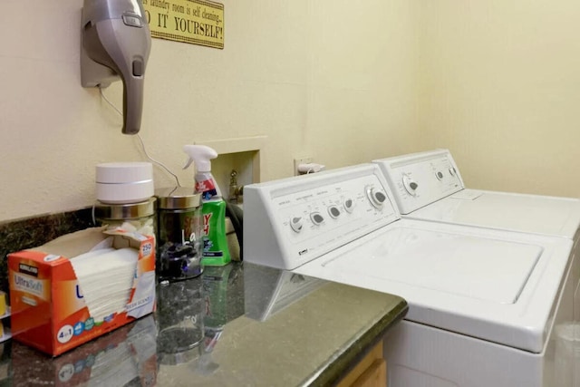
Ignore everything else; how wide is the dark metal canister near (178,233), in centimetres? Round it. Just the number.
9

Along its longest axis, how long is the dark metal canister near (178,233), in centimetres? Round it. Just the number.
18

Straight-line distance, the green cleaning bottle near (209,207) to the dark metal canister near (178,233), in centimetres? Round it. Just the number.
11

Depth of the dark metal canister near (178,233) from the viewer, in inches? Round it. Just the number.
53

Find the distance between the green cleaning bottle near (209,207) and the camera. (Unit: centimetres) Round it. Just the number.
143

